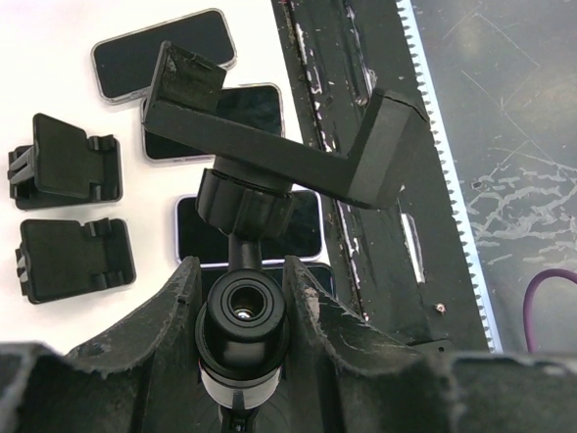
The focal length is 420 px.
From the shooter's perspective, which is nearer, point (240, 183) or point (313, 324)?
point (313, 324)

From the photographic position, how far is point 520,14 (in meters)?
0.478

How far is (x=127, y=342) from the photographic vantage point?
0.076 metres

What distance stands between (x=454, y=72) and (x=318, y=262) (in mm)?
250

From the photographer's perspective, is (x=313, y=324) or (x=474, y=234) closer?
(x=313, y=324)

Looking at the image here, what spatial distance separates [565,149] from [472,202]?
0.372 feet

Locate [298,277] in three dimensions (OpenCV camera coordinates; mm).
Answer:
(2, 17, 119)

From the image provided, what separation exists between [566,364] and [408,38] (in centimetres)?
49.0

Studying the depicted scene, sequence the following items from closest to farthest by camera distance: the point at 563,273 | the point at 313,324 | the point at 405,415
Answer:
the point at 405,415
the point at 313,324
the point at 563,273

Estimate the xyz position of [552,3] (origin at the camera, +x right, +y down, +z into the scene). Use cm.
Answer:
(28.4, -23.1, 48.1)

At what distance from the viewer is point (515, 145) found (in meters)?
0.463

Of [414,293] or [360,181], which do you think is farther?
[414,293]

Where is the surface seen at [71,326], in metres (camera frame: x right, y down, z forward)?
(-0.226, 0.115, 0.420)

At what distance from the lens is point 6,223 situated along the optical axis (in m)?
0.426

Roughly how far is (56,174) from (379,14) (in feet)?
1.222

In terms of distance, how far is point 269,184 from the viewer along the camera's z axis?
0.108m

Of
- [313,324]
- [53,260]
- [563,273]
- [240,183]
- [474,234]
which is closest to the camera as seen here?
[313,324]

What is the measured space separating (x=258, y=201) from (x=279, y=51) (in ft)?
1.297

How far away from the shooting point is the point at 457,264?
0.446 m

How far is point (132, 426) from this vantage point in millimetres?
54

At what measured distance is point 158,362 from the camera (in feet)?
0.208

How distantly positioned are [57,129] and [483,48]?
0.442 meters

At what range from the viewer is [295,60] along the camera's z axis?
0.464 metres
